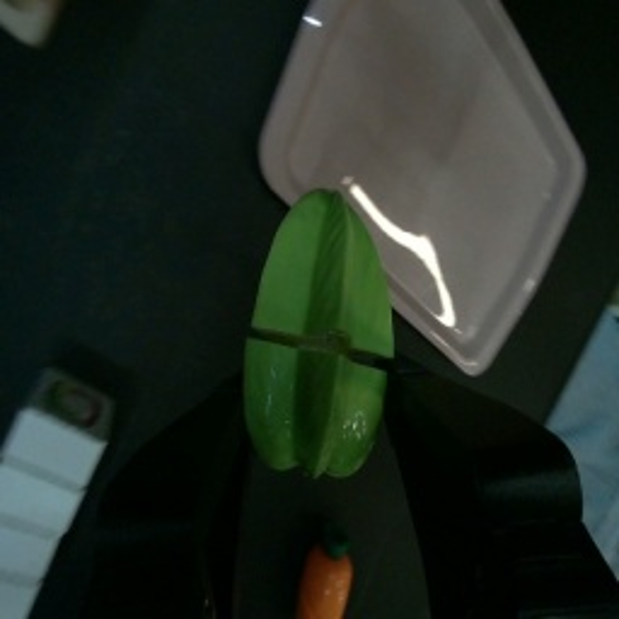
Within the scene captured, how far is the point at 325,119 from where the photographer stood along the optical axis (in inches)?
8.03

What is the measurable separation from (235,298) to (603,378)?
37.5cm

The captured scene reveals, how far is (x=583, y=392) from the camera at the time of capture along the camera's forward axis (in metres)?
0.37

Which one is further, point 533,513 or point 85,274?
point 85,274

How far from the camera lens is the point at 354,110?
0.686ft

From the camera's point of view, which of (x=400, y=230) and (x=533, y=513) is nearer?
(x=533, y=513)

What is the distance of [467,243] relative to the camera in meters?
0.26

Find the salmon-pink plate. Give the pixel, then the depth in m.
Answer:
(448, 146), 0.239 m

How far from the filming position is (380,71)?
0.21 meters

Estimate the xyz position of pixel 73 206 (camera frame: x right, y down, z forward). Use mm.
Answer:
(-108, -36, 171)

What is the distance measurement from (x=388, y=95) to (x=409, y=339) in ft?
0.40

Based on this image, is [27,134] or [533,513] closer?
[533,513]

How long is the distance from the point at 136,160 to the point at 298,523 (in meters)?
0.20

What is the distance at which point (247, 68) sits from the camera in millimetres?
184

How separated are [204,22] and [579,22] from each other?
252 mm

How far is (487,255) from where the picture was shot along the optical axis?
27.4cm

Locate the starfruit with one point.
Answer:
(322, 363)

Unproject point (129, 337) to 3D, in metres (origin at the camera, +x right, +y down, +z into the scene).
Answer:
(-0.094, 0.010, 0.195)

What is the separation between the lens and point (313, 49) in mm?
193
